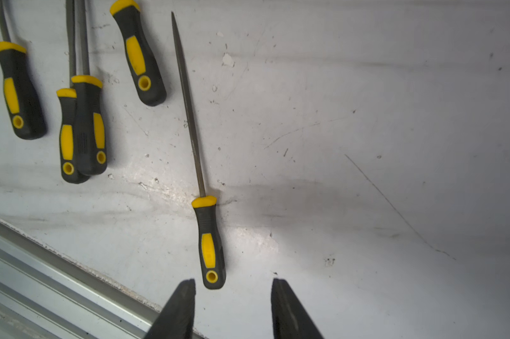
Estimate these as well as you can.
Getting the TCP in line with the black handle at (124, 9) takes 6.9 cm to the left and 11.2 cm up.
Depth-wise, along the approach, the black handle at (124, 9) lies in front of the fingers by 9.5 cm.
